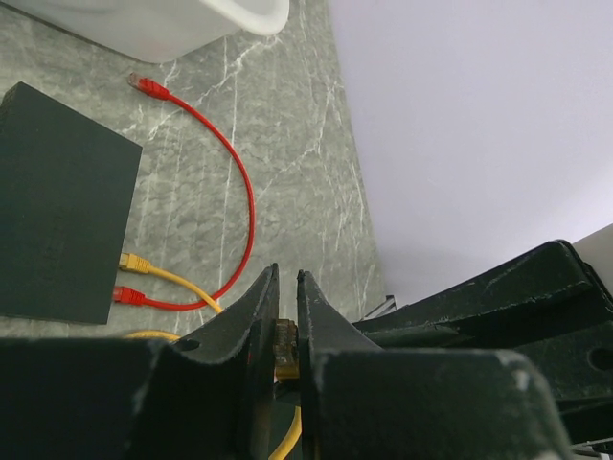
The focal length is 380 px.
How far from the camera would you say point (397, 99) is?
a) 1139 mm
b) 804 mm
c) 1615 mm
b
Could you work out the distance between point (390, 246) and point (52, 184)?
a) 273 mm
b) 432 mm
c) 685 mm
c
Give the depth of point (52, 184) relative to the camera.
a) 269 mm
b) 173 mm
a
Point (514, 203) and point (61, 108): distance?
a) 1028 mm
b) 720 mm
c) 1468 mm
b
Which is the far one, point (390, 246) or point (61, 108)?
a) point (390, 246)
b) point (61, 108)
a
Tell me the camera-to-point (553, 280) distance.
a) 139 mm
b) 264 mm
a
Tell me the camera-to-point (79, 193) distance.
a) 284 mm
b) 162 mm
a
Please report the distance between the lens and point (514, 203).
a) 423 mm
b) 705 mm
b
